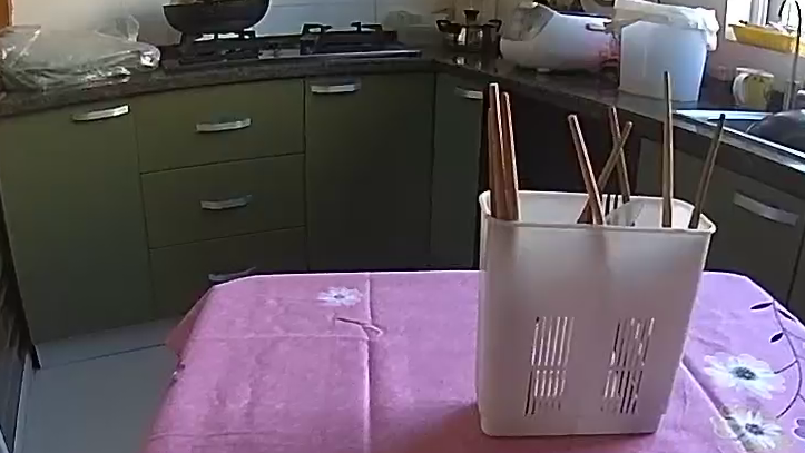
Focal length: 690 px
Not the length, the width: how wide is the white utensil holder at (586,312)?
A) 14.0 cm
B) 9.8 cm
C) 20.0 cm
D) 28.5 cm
A
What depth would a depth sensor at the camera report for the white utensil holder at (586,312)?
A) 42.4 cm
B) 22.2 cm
A
